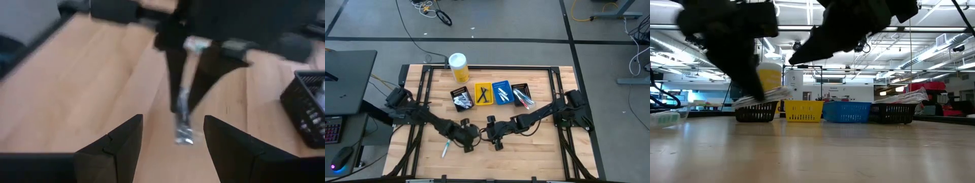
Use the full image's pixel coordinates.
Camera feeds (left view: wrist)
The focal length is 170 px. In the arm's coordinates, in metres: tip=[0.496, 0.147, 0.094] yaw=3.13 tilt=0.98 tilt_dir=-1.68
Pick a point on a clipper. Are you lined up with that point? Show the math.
Clipper: pixel (183, 126)
Going straight down, the gripper lands at: (157, 158)
Error right in the image: about 0.017 m
Error up in the image: about 0.016 m
Image right, in the arm's axes = (cos(yaw), sin(yaw)) = (cos(3.13), sin(3.13)) = (-1.000, 0.012)
Image up, in the arm's axes = (-sin(yaw), cos(yaw)) = (-0.012, -1.000)
Move = error right * image right + error up * image up = 0.017 * (-1.000, 0.012) + 0.016 * (-0.012, -1.000) = (-0.017, -0.016) m
Target = tip + move = (0.496, 0.147) + (-0.017, -0.016) = (0.479, 0.131) m
Distance to move = sqrt((-0.017)^2 + (-0.016)^2) = 0.023 m
Lined up (within 0.02 m)? 0.023 >= 0.02, so no
